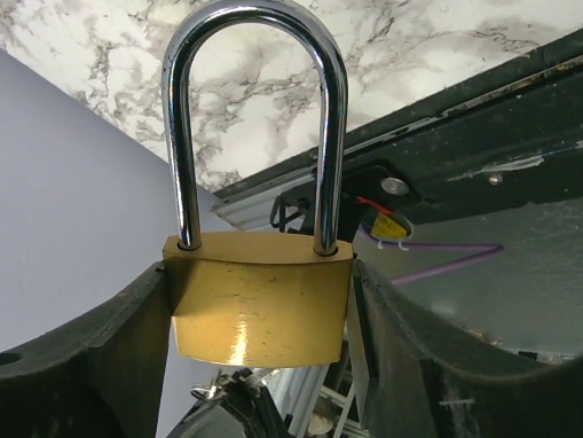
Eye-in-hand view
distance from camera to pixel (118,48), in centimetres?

Depth: 46.6 centimetres.

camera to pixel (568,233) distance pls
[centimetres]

The depth is 43.6 centimetres.

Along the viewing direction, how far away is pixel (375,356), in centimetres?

Roughly 10.5 centimetres from the viewpoint.

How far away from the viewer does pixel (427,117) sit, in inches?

Approximately 15.3 inches.

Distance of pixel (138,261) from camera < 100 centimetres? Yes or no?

yes

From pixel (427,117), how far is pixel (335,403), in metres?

Around 2.345 metres.

